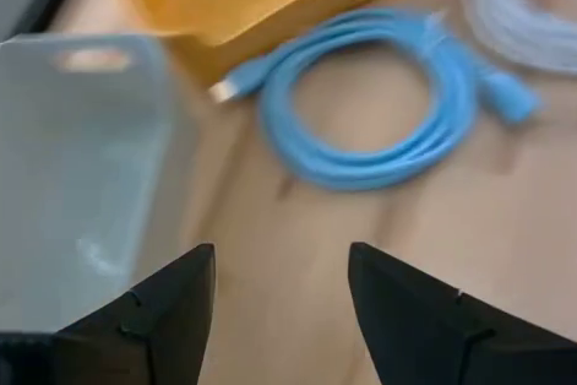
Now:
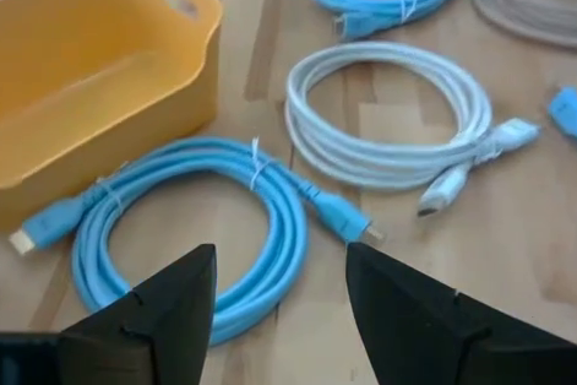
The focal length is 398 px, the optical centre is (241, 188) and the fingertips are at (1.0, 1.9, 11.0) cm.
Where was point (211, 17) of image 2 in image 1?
out of view
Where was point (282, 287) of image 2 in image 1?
[440, 152]
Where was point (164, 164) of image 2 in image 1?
[341, 33]
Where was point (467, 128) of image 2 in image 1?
out of view
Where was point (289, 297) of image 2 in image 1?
[445, 161]
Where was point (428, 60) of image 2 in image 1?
out of view
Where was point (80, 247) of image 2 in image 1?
[267, 100]
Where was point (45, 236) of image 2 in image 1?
[242, 88]
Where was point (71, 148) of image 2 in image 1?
[273, 12]
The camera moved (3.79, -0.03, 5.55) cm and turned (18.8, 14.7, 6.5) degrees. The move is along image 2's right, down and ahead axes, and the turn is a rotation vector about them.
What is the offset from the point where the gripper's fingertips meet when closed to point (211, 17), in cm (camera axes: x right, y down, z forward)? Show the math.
In image 1: out of view, so can't triangulate
Estimated depth ≈ 27.6 cm
Right of the camera = (x - centre x) · depth / focal length = (211 - 241) · 27.6 / 398 = -2.1 cm
Down from the camera = (y - centre y) · depth / focal length = (17 - 188) · 27.6 / 398 = -11.9 cm
From the fingertips = (right, down, depth) - fingertips = (-2.1, -11.9, 27.6) - (1.0, 1.9, 11.0) = (-3.1, -13.8, 16.6) cm
Would closing now pinch that exact spot? no
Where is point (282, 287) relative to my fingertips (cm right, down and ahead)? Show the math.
In image 1: (440, 152)
Lens distortion: small
Without the rotation = (440, 152) rotated by (-18.8, -14.7, -6.5) degrees = (329, 267)
Disparity in x = 329 - 282 = 47 px
Pixels from centre = 329 - 241 = 88 px
Depth = (focal length · move right - pixels from centre · move ahead) / disparity = (398 · 3.79 - 88 · 5.55) / 47 = (1508.42 - 488.4) / 47 = 1020.02 / 47 = 21.7 cm
Right of the camera = (x - centre x) · depth / focal length = (282 - 241) · 21.7 / 398 = 2.2 cm
Down from the camera = (y - centre y) · depth / focal length = (287 - 188) · 21.7 / 398 = 5.4 cm
From the fingertips = (right, down, depth) - fingertips = (2.2, 5.4, 21.7) - (1.0, 1.9, 11.0) = (1.2, 3.5, 10.7) cm
Would closing now pinch that exact spot? no
